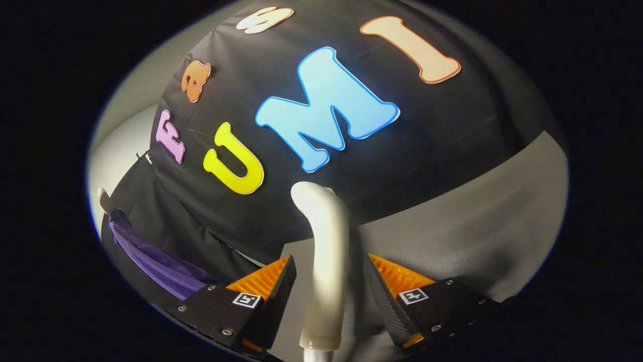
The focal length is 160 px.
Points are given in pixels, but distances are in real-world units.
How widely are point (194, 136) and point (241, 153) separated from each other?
313mm

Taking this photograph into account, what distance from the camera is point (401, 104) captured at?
0.334 metres

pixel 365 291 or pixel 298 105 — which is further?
pixel 298 105

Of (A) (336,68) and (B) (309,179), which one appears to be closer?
(A) (336,68)

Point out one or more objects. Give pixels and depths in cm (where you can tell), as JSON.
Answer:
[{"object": "dark cloth", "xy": [165, 210]}, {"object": "garment steamer", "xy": [326, 241]}, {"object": "black cloth wall", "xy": [452, 136], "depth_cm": 33.9}, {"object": "purple garment", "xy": [150, 264]}]

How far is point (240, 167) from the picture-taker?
0.583 m

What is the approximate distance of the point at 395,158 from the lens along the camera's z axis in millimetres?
433

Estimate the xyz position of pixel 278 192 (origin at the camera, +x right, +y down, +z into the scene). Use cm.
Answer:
(-18.9, 2.1, 61.7)

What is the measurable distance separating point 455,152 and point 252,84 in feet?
2.135

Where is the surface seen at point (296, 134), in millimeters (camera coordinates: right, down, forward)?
(-91, -180, 459)

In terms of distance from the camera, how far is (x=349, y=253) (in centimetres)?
20.0

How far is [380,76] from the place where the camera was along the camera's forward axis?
300 mm

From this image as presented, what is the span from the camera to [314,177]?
0.541m

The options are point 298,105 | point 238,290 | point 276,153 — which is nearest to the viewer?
point 238,290

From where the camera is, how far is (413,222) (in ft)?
0.543

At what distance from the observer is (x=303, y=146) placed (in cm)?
48.0

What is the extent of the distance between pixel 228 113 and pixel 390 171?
58.9 centimetres

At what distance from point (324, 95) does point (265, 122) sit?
0.209 m
